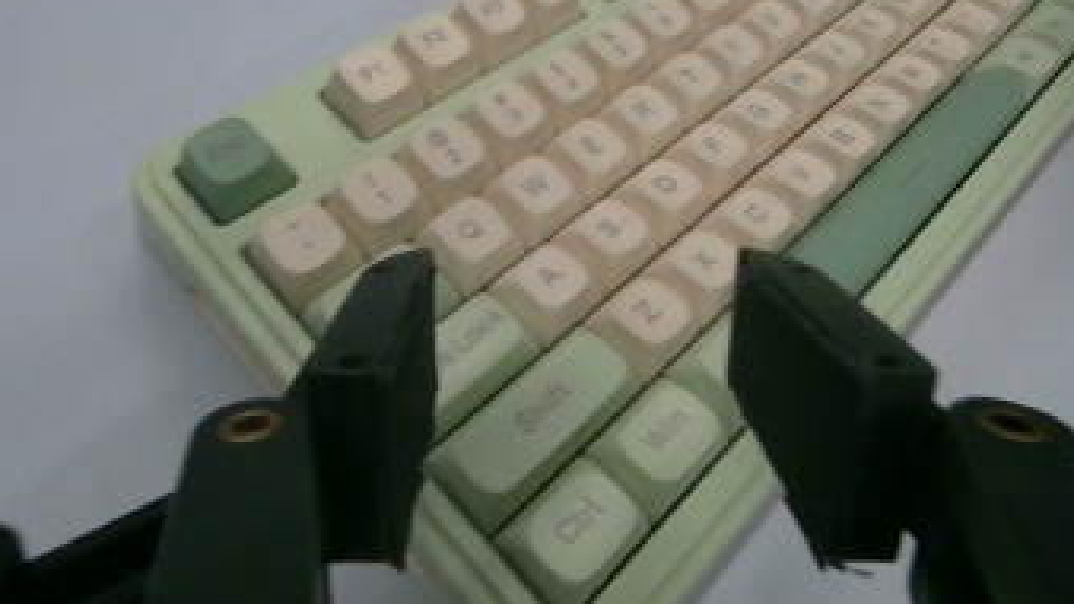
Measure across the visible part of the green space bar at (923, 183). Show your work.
Physical size: about 1.7 cm
Opposite edges: (891, 151), (943, 203)
Size in pixels = sqrt((943 - 891)^2 + (203 - 151)^2) = 74 px
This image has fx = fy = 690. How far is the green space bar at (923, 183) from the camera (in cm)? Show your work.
Distance from the camera = focal length * physical size / size in pixels = 690 * 1.7 / 74 = 15.9 cm
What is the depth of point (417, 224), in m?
0.148
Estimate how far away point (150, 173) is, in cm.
15.0
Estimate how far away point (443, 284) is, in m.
0.142
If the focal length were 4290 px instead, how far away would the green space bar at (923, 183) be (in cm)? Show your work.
Distance from the camera = focal length * physical size / size in pixels = 4290 * 1.7 / 74 = 98.6 cm
